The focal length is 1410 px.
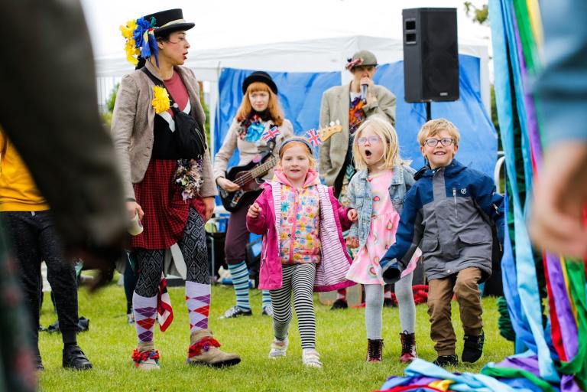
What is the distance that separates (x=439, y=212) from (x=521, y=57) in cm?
286

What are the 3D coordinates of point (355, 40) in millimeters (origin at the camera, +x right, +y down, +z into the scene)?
(752, -1868, 17041)

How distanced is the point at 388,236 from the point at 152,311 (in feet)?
5.44

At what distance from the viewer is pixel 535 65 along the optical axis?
5.50m

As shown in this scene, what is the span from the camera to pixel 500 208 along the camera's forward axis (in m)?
8.36

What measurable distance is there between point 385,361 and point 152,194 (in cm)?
180

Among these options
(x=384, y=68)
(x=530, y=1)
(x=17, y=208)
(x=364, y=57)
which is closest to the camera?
(x=530, y=1)

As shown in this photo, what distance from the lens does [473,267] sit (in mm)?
8264

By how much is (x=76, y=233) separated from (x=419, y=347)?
25.5 ft

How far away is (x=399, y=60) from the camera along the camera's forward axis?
58.5ft

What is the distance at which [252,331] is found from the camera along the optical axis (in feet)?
37.2

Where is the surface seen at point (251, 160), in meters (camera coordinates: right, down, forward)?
(-0.37, -0.32, 12.66)

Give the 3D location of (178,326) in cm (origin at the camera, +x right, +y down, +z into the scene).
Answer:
(-99, 112, 1213)

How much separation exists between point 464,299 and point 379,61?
983 cm

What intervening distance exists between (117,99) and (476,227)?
88.6 inches

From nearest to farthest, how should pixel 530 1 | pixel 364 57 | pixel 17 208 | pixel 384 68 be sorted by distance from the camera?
1. pixel 530 1
2. pixel 17 208
3. pixel 364 57
4. pixel 384 68

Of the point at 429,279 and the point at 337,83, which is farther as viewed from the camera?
the point at 337,83

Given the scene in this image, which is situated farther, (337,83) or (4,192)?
(337,83)

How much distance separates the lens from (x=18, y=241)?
8369 mm

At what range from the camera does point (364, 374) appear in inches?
315

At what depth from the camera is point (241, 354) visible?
9657 mm

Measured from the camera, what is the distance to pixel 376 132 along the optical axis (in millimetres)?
9307

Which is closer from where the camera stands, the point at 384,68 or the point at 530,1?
the point at 530,1
